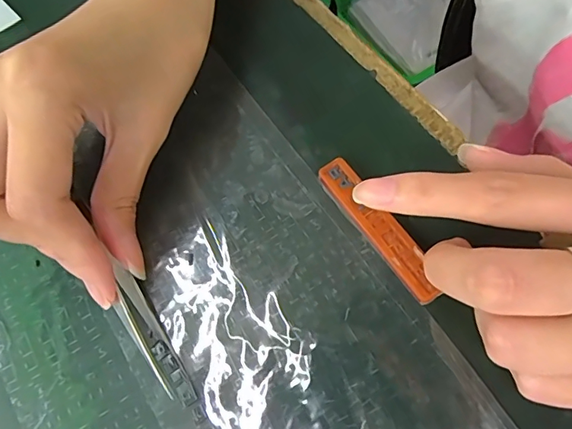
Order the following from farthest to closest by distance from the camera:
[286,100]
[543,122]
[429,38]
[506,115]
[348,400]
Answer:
[429,38] > [506,115] > [543,122] > [286,100] > [348,400]

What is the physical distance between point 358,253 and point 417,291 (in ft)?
0.086

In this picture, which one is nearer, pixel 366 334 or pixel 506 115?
pixel 366 334

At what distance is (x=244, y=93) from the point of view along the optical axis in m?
0.218

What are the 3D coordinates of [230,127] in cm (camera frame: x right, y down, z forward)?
(-2.5, -4.0, 21.3)

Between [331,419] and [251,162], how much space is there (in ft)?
0.354

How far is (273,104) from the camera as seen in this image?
216 millimetres

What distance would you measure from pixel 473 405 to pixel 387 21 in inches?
35.37

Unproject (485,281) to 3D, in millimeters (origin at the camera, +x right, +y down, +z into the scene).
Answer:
(54, 18, 127)

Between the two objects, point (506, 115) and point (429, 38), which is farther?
point (429, 38)

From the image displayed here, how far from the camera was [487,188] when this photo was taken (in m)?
0.145

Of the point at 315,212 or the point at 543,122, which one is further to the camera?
the point at 543,122

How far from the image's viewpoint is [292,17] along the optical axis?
236 mm

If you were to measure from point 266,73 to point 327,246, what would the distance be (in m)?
0.093

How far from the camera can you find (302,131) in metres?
0.208

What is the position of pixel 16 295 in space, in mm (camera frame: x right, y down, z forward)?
(-109, 33, 189)

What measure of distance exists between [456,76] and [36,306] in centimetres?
38.2

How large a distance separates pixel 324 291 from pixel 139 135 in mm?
93

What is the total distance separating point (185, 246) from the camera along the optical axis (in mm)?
190

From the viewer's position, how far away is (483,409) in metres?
0.154

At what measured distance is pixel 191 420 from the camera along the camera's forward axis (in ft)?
0.535

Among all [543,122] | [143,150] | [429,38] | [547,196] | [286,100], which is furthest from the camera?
[429,38]

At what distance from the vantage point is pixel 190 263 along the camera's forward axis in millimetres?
187
